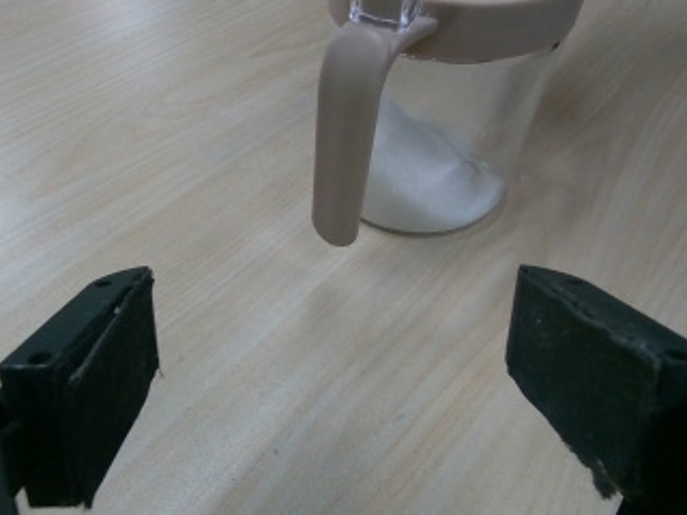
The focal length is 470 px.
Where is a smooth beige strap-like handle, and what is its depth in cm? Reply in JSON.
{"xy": [368, 48], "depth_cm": 11.8}
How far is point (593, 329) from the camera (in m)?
0.073
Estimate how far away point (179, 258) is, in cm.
18.8
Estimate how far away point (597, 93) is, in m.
0.265
